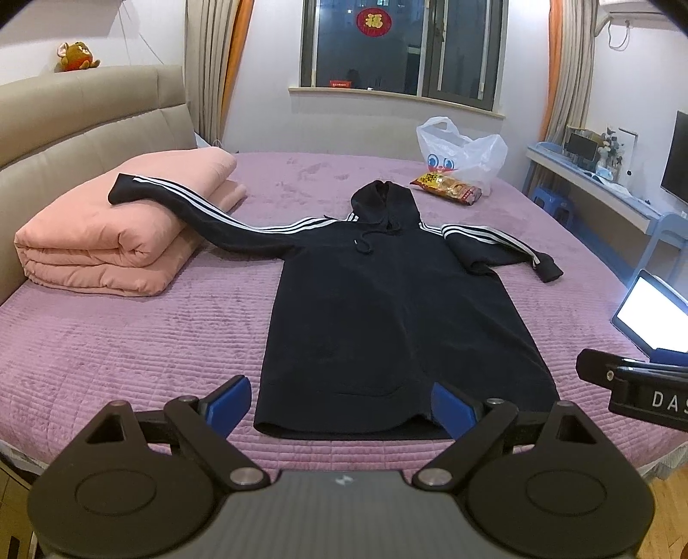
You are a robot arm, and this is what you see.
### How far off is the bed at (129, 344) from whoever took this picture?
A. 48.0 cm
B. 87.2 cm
A

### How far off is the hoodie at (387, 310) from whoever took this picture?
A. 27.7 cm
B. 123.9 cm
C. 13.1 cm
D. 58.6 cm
D

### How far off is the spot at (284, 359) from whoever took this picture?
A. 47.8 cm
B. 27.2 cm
A

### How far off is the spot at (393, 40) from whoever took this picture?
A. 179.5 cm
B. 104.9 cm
A

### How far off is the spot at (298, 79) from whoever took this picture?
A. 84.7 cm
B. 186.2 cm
B

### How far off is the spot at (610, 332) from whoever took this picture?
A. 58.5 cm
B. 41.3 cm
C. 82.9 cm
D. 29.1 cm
A

